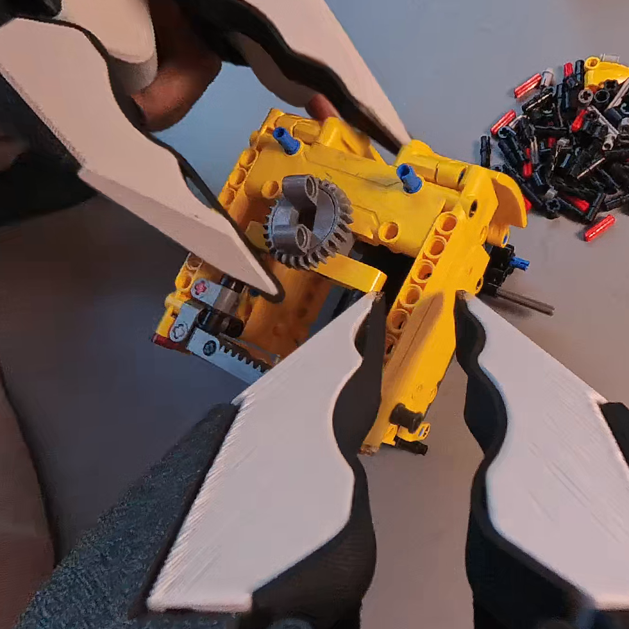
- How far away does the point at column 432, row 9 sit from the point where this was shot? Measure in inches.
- ~12 inches
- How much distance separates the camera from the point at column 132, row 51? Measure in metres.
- ~0.20 metres
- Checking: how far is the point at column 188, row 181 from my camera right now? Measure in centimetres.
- ~18 centimetres
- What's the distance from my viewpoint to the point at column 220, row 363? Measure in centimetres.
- ~18 centimetres
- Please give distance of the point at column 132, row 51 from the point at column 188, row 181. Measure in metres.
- ~0.06 metres
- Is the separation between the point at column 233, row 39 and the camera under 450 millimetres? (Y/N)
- Y
